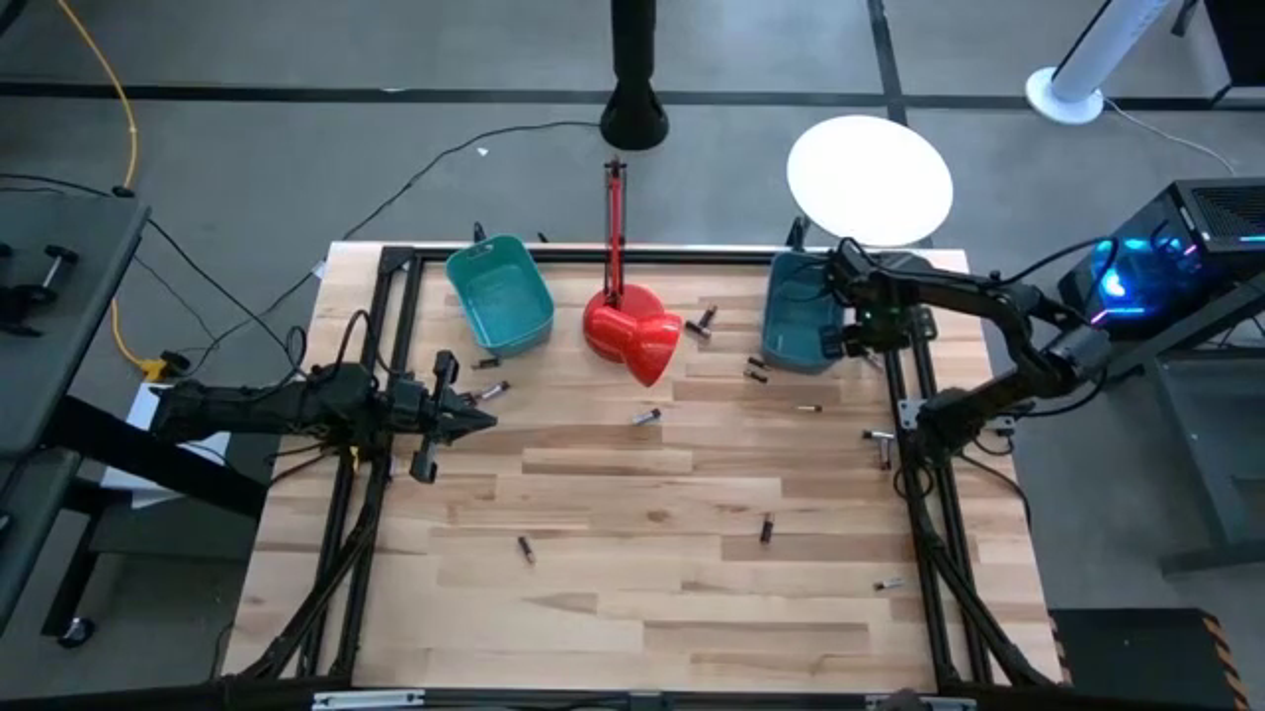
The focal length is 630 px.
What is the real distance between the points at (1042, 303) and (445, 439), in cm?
75.9
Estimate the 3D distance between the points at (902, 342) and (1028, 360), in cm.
34.4
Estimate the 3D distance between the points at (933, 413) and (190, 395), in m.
1.049
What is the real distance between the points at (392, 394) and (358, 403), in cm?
5.6
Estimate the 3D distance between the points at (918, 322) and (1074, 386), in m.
0.351
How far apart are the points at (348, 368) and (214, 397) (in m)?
0.237
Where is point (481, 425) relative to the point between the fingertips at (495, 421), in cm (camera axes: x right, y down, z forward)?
-1.7, 0.5, -0.8
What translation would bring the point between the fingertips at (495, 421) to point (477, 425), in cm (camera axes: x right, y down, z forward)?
-2.2, 0.4, -1.1
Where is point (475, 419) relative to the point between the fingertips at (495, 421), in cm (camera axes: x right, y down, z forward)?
-2.5, -0.4, -0.9
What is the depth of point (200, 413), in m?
0.875
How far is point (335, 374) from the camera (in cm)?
79.4
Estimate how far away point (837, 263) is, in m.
0.960
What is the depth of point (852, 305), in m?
1.025
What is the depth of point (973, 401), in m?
0.839
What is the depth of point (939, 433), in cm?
91.4
